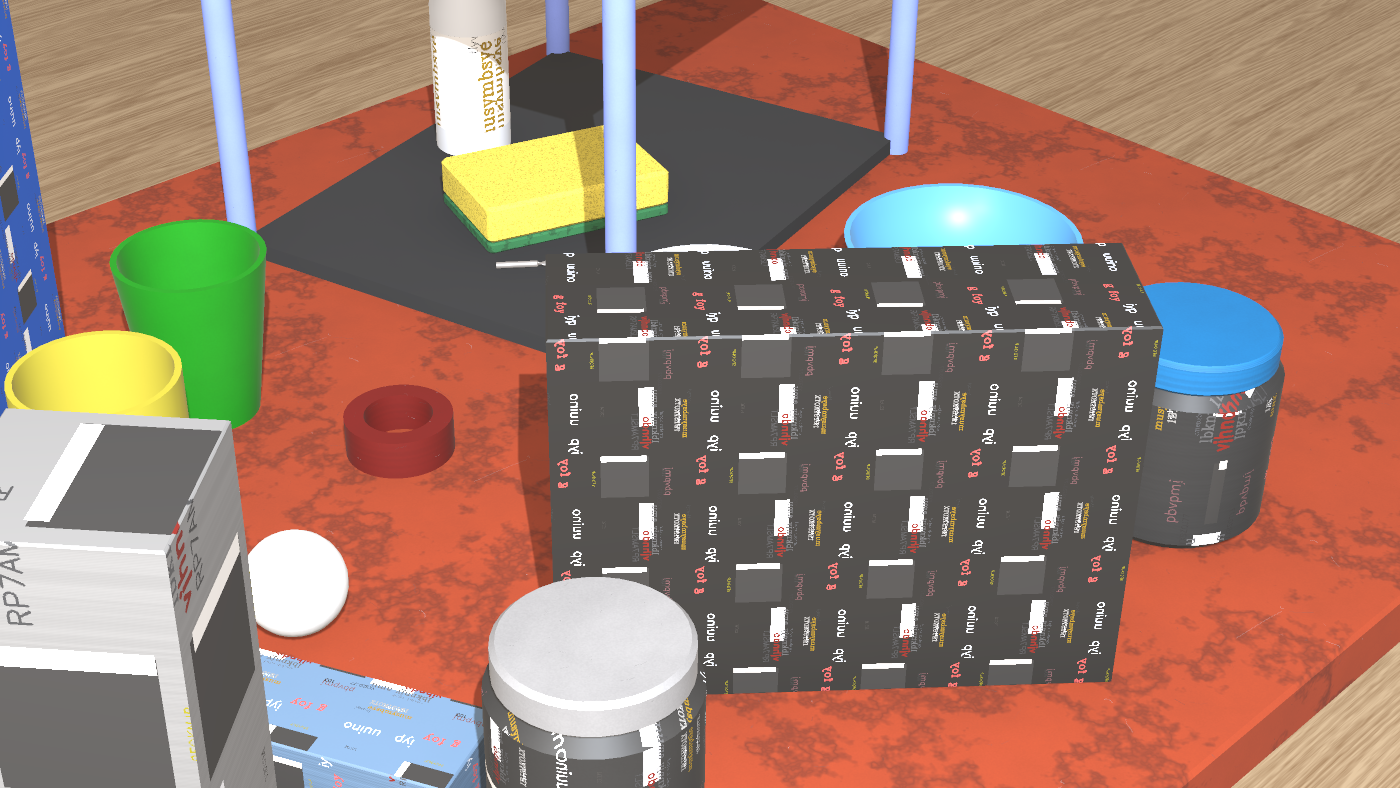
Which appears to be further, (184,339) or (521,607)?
(184,339)

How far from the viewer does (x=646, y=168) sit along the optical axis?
3.836 ft

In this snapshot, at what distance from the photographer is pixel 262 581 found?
857 millimetres

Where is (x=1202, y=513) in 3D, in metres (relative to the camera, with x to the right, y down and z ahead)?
(0.217, 0.052, 0.924)

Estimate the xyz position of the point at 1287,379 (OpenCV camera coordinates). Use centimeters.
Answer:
(29.1, -0.7, 106.1)

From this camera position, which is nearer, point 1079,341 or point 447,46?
point 1079,341

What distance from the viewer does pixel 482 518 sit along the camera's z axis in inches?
37.56

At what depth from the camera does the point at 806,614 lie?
2.739 ft

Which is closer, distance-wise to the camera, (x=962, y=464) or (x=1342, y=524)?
(x=962, y=464)

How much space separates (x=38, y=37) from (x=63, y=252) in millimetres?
2507

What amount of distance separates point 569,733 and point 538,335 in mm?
409

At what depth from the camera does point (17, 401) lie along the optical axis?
0.889 meters

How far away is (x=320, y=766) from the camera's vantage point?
769 mm

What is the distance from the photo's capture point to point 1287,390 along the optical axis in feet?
3.453

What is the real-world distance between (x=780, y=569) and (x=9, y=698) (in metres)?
0.303

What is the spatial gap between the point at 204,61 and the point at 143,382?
102.07 inches

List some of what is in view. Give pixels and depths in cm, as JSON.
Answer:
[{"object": "ball", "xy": [297, 582], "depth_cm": 85.6}, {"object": "cup", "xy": [204, 315], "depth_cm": 96.5}]

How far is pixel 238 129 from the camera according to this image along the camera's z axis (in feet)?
3.650
